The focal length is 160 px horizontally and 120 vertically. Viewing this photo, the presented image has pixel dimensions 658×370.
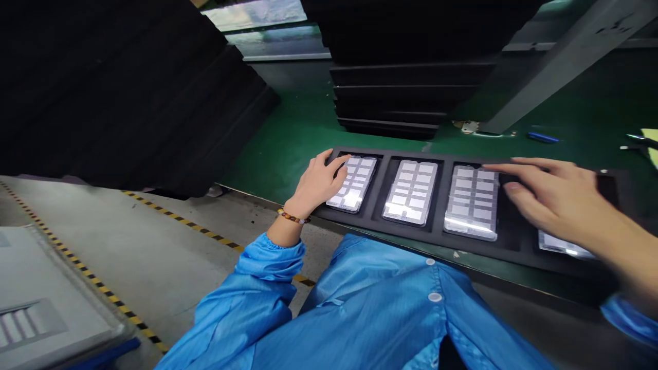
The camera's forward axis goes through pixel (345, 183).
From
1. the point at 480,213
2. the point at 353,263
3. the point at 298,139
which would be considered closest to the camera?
the point at 480,213

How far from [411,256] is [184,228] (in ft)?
6.567

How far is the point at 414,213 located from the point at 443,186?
0.085 m

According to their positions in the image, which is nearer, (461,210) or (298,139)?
(461,210)

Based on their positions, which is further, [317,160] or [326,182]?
[317,160]

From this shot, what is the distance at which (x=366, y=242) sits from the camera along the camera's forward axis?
43.8 cm

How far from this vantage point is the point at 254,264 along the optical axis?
10.62 inches

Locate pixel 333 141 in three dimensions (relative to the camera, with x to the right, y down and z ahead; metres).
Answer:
(-0.034, -0.154, 0.438)

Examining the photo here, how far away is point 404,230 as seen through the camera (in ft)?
0.907

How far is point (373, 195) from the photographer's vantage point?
31.3 centimetres

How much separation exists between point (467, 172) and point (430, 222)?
145 millimetres

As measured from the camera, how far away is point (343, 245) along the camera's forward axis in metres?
0.477

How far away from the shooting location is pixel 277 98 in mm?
517

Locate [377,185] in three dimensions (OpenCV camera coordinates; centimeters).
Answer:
(6.3, 0.5, 31.9)

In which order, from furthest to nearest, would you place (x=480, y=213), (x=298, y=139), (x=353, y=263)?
(x=298, y=139) > (x=353, y=263) > (x=480, y=213)

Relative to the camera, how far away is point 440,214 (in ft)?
0.901

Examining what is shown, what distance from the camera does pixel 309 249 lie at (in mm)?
1064

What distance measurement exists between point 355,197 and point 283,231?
0.158 meters

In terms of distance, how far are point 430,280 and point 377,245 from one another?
14.6 cm

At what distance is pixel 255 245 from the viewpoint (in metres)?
0.290

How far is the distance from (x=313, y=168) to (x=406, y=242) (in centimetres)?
25.8

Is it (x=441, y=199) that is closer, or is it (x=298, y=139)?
(x=441, y=199)

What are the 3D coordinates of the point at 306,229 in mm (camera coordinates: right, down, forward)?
(-275, 424, 1111)
